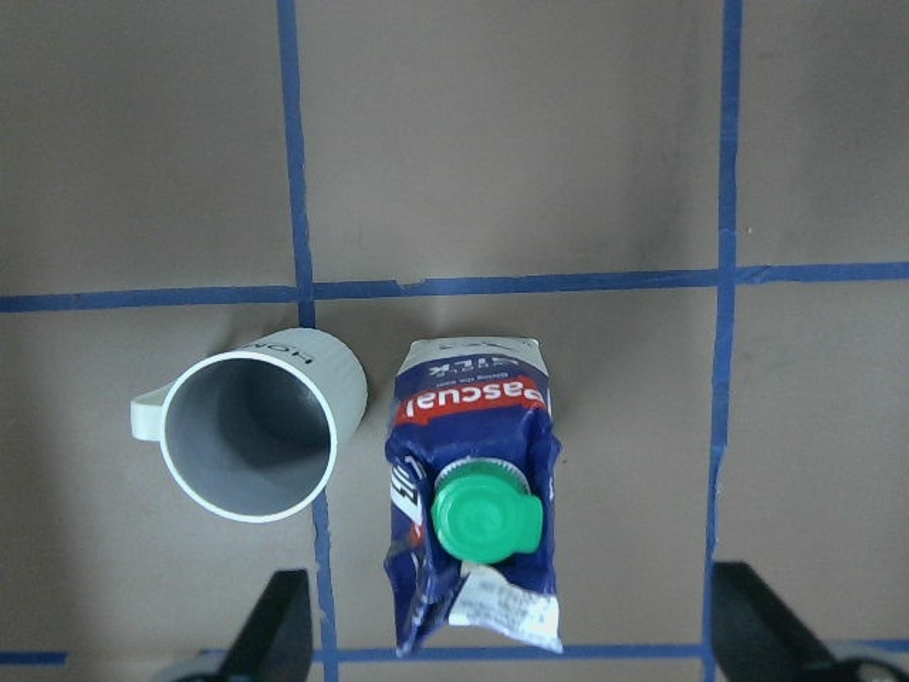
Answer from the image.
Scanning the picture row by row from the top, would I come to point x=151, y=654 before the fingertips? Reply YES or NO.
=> NO
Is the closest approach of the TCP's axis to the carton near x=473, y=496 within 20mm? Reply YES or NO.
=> YES
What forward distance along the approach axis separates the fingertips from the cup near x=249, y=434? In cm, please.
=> 22.7cm
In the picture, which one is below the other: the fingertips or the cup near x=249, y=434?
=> the fingertips
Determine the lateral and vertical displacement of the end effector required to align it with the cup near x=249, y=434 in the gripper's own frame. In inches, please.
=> left: 5.3in, then down: 0.9in
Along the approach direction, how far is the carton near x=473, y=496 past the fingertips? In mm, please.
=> 73mm
